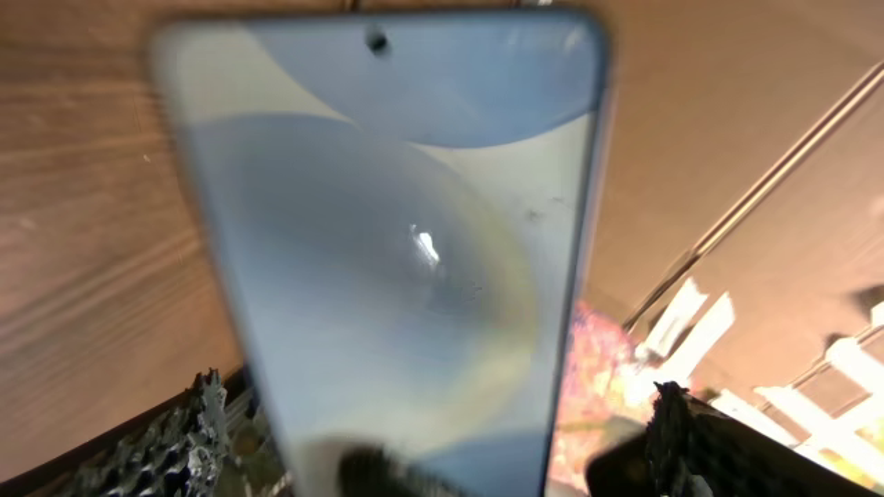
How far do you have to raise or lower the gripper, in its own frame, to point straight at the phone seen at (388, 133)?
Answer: 2.2 in up
